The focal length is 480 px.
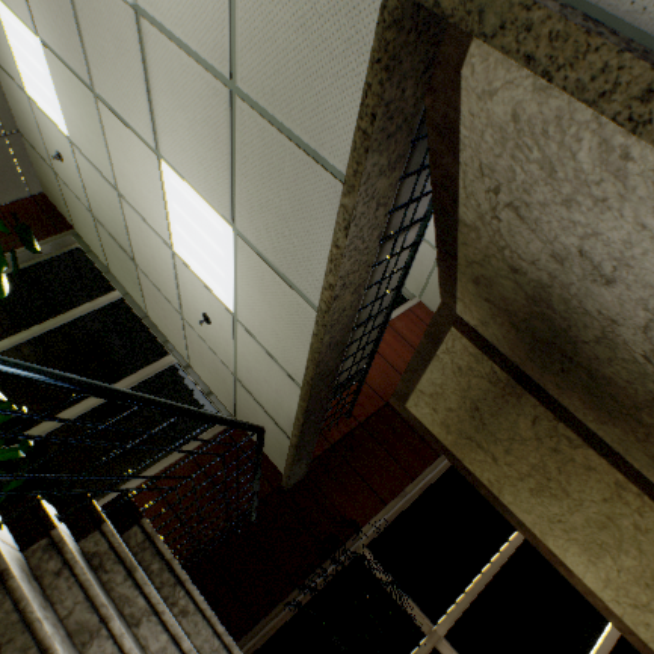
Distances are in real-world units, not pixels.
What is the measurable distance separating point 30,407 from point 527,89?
6152 millimetres

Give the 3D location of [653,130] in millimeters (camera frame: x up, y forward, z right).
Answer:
(521, 1352, 882)

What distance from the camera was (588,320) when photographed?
270cm

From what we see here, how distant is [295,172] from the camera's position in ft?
9.13

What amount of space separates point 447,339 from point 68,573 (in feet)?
12.9

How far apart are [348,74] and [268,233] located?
129cm

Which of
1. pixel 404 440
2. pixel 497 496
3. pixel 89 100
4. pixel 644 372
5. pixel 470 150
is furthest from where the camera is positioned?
pixel 404 440

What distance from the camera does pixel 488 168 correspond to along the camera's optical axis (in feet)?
7.81

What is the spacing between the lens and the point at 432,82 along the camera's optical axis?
2240 mm

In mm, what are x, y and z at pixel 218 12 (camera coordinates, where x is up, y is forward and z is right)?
(1588, 2673, -554)

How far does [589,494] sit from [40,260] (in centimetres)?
770

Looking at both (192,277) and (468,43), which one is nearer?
(468,43)

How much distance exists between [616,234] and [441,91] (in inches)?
38.2

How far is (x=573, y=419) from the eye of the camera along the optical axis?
426 cm

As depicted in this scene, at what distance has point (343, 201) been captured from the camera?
2443 mm

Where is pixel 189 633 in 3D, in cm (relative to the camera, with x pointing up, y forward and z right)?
(-168, 249, -75)

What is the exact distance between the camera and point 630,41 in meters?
1.39

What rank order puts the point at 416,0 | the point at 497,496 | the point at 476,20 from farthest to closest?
1. the point at 497,496
2. the point at 416,0
3. the point at 476,20

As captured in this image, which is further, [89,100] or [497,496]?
[497,496]

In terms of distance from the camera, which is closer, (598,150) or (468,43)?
(598,150)

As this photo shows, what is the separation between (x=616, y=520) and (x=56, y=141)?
24.0ft

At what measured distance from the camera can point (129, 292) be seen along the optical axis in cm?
687

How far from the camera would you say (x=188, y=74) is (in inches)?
124
